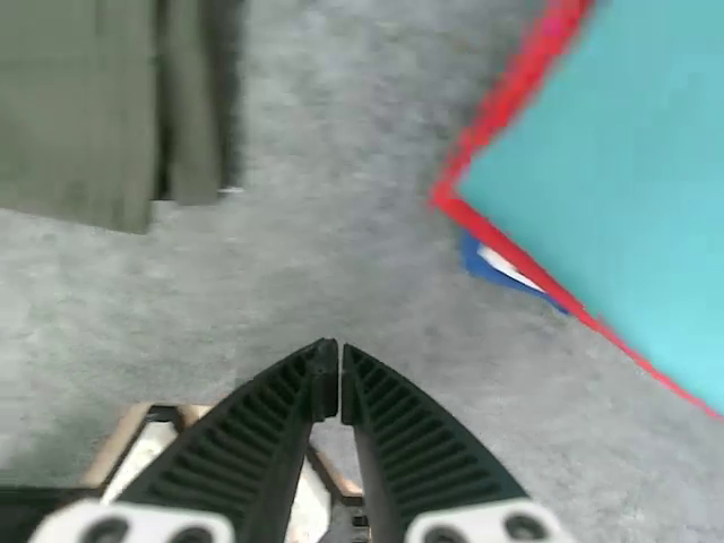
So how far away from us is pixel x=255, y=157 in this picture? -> 211 mm.
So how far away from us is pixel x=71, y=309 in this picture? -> 228 mm.
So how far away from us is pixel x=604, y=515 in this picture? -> 280 mm.
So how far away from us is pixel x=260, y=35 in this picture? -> 198 mm.
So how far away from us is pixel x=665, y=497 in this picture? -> 278 mm.
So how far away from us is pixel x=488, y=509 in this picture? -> 77 mm.
